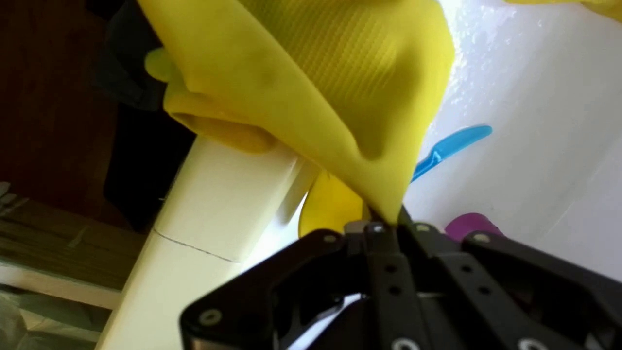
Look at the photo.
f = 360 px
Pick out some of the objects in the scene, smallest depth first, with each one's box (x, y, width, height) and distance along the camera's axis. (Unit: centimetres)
1. blue plastic knife: [411, 125, 81, 58]; 41.3 cm
2. black cloth: [95, 0, 71, 111]; 86.9 cm
3. black cloth: [104, 104, 91, 129]; 95.7 cm

